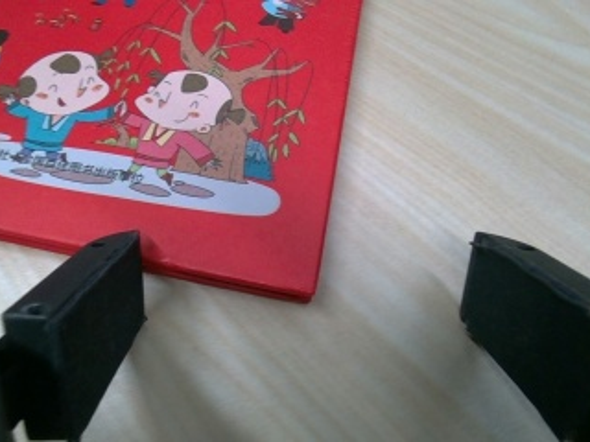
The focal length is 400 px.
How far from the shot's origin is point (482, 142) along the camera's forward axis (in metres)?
0.127

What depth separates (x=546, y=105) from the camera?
0.443 feet

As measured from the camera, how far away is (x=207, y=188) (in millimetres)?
96

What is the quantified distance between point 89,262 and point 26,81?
0.247ft

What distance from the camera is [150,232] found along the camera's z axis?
0.299 ft

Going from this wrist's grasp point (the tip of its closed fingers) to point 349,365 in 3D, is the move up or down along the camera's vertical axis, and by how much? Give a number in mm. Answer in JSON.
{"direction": "down", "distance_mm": 25}

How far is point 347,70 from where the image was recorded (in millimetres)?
121

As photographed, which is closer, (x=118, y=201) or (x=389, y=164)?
(x=118, y=201)

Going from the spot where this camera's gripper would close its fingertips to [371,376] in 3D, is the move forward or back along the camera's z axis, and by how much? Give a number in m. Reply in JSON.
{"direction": "back", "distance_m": 0.018}

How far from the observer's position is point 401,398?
3.65 inches

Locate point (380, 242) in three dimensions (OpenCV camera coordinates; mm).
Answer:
(23, 6, 110)

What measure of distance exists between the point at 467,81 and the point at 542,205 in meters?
0.048

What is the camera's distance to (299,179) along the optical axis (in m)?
0.100

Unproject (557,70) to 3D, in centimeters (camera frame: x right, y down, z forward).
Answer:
(8.8, -5.1, 14.2)

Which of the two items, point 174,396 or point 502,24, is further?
point 502,24

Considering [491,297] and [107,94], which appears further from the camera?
[107,94]

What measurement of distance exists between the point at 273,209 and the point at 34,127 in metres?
0.069

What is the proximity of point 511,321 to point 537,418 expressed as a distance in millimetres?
34

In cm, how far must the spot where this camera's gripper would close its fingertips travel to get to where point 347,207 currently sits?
1.9

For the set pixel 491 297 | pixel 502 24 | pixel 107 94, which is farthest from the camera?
pixel 502 24

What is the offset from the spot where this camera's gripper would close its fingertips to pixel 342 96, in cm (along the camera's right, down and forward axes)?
(1.4, -4.4, 0.2)

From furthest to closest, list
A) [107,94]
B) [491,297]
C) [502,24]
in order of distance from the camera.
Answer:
[502,24], [107,94], [491,297]

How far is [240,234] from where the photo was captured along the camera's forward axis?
0.302ft

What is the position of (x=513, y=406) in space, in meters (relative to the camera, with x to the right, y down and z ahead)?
(0.049, 0.042, 0.094)

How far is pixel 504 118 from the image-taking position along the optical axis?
132 mm

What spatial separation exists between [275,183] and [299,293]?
0.090ft
